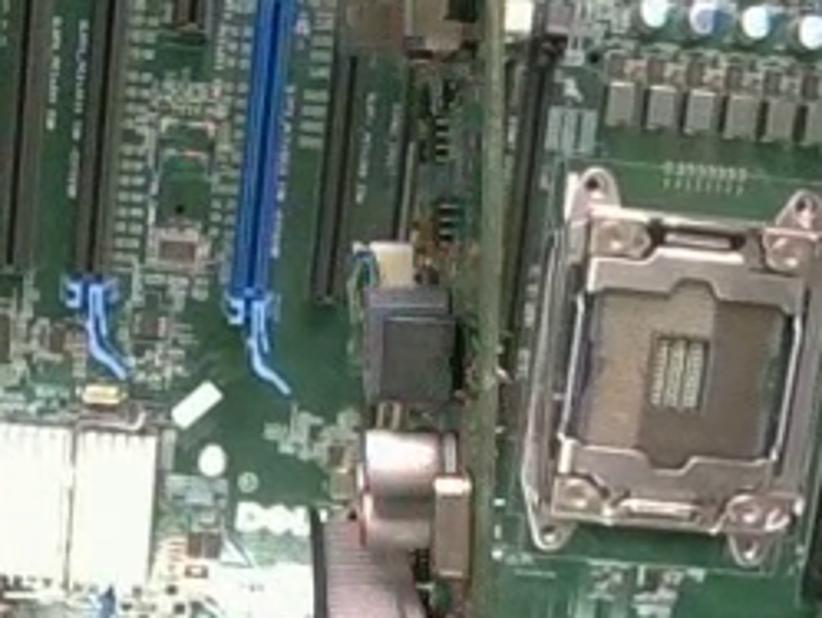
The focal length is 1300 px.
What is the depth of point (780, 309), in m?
0.341
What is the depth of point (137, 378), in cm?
34.1
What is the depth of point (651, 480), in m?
0.346
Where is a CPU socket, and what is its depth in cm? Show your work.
Position in the image: (681, 325)
Endpoints: (660, 527), (695, 215)
Apparent size = sqrt((695 - 660)^2 + (527 - 215)^2) = 314 px
Physical size: about 8.4 cm
Depth = focal length * physical size / apparent size = 1300 * 8.4 / 314 = 34.8 cm
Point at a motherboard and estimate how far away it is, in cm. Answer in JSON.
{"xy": [166, 209], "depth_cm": 33.6}
